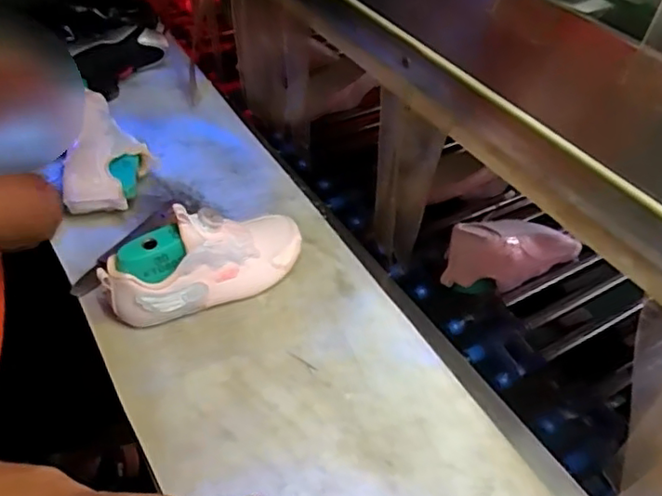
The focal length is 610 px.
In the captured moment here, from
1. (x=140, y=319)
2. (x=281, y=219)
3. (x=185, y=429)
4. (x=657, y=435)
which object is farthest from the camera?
(x=281, y=219)

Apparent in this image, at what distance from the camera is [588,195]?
41.1 centimetres

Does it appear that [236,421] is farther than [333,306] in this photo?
No

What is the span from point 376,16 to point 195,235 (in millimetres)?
260

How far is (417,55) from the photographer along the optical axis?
52.7cm

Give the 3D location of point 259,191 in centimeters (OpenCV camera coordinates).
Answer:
(-8.8, -6.9, 75.1)

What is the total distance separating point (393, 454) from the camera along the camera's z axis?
0.50 meters

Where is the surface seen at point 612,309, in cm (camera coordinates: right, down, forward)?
(32.2, 7.1, 69.9)

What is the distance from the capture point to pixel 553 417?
58.7cm

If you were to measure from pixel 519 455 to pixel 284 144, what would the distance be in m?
0.56

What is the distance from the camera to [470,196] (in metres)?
0.81

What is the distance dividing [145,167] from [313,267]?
24.1 cm

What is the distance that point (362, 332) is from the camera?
1.940 ft

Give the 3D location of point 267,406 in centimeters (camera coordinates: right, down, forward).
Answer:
(-5.5, 13.7, 52.8)

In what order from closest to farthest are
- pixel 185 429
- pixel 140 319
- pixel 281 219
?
pixel 185 429 → pixel 140 319 → pixel 281 219

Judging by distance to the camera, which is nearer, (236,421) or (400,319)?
(236,421)

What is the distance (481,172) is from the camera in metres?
0.78

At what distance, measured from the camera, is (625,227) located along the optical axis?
15.45 inches

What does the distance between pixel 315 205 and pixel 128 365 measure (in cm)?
29.9

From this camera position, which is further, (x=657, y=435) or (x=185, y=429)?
(x=185, y=429)

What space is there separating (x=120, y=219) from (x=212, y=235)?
0.613 feet

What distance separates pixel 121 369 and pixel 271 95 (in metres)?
0.60

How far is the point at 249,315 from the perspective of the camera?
1.952 ft
